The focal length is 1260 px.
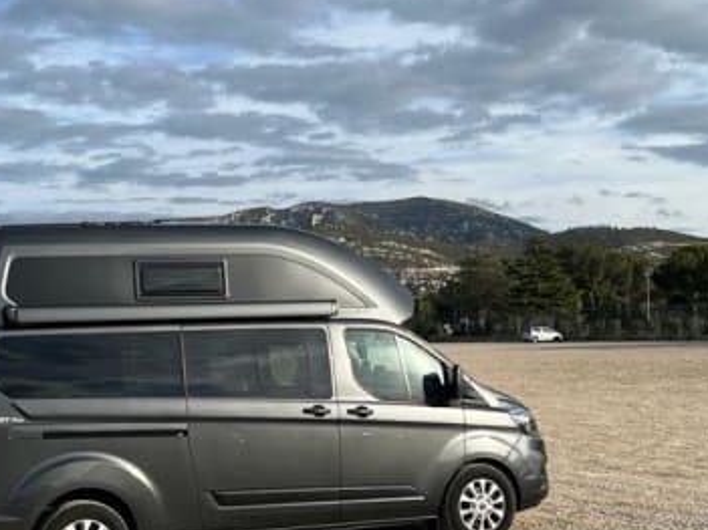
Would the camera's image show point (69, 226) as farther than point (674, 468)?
No

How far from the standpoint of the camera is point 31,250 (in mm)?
8394

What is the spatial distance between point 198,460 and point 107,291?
4.26 feet

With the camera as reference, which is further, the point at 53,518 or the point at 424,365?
the point at 424,365

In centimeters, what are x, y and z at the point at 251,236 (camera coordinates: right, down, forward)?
(-74, -20, 905)

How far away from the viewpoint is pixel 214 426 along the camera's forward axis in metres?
8.50

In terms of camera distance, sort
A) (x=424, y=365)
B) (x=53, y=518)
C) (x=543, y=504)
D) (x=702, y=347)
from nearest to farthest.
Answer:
(x=53, y=518), (x=424, y=365), (x=543, y=504), (x=702, y=347)

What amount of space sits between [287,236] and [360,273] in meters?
0.64

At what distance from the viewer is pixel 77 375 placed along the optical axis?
27.0ft

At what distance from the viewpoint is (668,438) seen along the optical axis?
1775 centimetres

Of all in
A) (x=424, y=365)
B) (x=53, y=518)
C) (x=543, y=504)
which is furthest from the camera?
(x=543, y=504)

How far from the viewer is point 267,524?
871 cm

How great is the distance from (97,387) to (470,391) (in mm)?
2884

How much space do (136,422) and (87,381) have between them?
41 cm

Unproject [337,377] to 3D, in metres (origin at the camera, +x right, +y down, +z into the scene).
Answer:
(-0.12, 0.81, 9.01)

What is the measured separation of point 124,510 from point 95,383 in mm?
858

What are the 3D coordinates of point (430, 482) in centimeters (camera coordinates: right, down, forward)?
(56, 159, 924)

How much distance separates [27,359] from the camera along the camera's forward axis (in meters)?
8.12

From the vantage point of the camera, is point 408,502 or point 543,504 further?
point 543,504

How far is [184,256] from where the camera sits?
8.75 m

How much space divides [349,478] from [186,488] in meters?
1.21

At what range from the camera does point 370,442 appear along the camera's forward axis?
9.03 meters

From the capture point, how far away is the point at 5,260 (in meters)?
8.33
